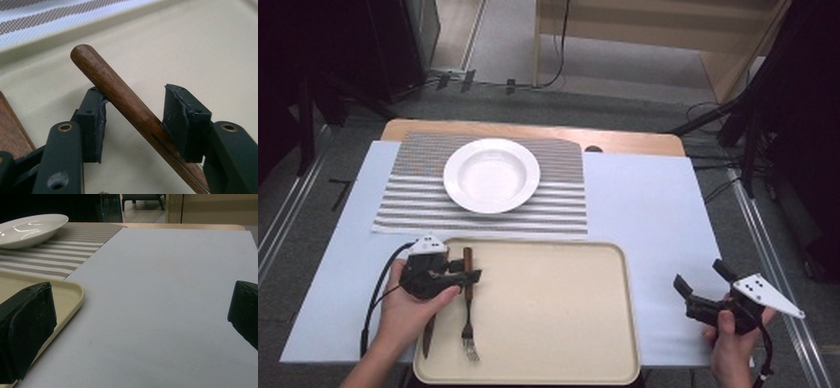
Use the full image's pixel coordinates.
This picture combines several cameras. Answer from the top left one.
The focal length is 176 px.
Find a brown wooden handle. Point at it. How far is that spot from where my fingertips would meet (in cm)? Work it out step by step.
Where the fingertips would meet: at (133, 100), depth ≈ 11.2 cm
Brown wooden handle: at (116, 89), depth ≈ 8.8 cm
Ahead = object depth - fingertip depth = 8.8 - 11.2 = -2.4 cm
Right of the fingertips ≈ -1.0 cm
Down from the fingertips ≈ -0.6 cm
Straight-line distance = √(ahead² + right² + down²) = √((-2.4)² + (-1.0)² + (-0.6)²) = 2.7 cm
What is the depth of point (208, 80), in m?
0.165
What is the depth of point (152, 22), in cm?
17.9
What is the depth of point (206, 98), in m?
0.153
